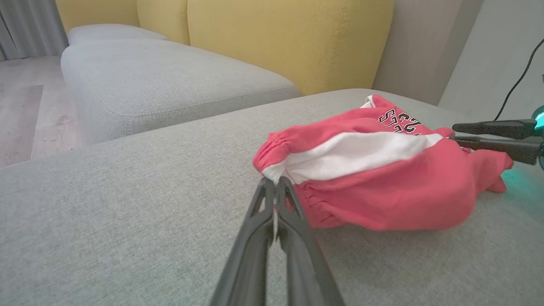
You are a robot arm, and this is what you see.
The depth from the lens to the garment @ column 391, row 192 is 121 mm.
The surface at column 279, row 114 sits 358 mm from the camera.
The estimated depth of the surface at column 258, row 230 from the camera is 73 mm.
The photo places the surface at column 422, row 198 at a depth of 123 mm.
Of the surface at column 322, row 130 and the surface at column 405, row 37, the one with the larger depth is the surface at column 405, row 37.
